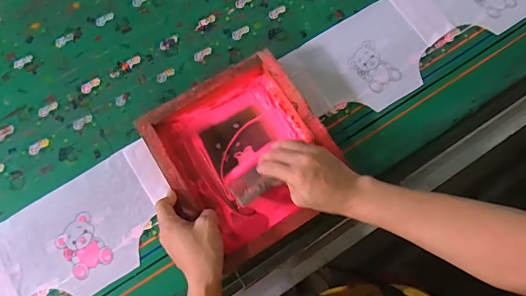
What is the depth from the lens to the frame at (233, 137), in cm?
58.1
